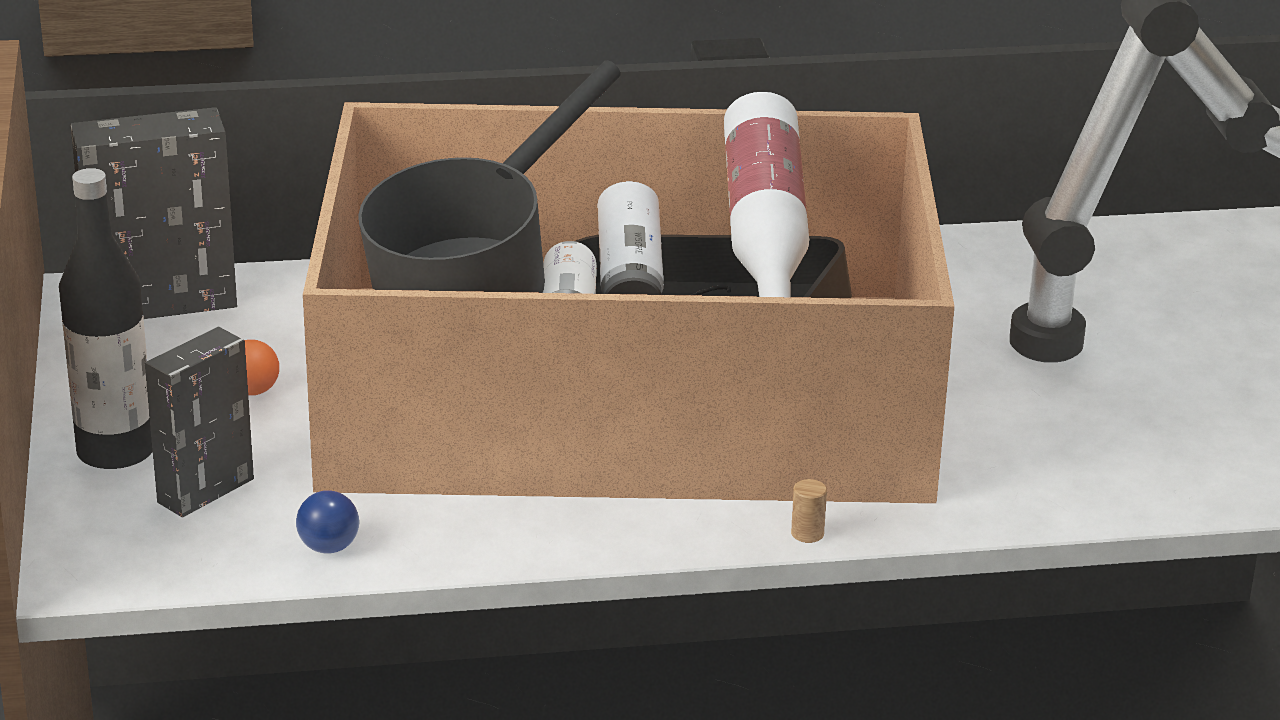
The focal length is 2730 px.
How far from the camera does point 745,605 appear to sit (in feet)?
11.577

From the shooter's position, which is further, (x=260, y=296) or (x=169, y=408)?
(x=260, y=296)

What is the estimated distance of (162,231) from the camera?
284.3 cm

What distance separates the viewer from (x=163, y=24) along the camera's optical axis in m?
5.010

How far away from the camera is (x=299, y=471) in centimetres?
265.0

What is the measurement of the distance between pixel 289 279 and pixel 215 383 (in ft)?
1.435

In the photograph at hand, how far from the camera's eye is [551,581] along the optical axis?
8.228ft

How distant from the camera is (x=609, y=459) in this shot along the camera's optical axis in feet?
8.526

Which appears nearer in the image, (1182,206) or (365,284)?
(365,284)

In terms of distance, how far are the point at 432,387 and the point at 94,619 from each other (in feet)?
1.235

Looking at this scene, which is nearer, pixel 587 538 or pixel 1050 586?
pixel 587 538

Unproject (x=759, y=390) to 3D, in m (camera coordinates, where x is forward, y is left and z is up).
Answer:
(2.558, -0.112, -0.029)

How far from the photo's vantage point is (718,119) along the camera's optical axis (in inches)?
111.91

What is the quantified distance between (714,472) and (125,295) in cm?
58.2

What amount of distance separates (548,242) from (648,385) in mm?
408

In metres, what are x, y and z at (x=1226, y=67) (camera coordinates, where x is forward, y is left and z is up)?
(2.774, -0.597, 0.298)

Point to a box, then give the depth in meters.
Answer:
[167, 204], 2.829 meters

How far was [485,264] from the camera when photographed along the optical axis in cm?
252.2
